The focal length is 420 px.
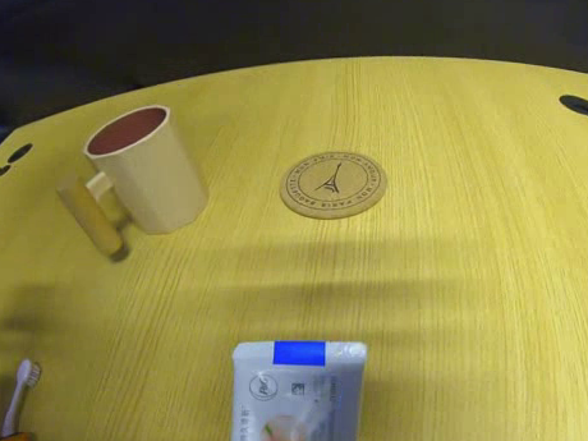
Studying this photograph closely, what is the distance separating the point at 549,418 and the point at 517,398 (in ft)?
0.082

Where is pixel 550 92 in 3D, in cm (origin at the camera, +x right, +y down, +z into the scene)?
(31.7, -20.5, 42.6)

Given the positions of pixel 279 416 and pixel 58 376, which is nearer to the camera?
pixel 279 416

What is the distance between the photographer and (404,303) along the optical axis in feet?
0.826

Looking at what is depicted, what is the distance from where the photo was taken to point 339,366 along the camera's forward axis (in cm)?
11.7

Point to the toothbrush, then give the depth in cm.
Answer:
(23, 382), 25.7 cm

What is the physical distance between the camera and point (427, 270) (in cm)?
26.8

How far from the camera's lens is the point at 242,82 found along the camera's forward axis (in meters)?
0.566

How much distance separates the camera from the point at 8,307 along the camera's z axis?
1.133 ft

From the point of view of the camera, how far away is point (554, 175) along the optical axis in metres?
0.315

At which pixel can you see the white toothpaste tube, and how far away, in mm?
(295, 414), 112 mm

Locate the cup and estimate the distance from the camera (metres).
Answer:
(147, 171), 0.318 metres

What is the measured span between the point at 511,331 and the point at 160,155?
29.3 centimetres

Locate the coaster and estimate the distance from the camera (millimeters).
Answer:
(331, 184), 351 millimeters

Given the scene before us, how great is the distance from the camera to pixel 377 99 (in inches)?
17.89

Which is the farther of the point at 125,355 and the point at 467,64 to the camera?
the point at 467,64

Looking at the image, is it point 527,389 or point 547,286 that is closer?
point 527,389

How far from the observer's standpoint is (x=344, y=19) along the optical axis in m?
0.494

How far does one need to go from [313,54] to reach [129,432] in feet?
1.841

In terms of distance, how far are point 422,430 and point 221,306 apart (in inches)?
6.53

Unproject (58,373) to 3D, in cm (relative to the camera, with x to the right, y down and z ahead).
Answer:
(-19.1, 12.9, 26.7)
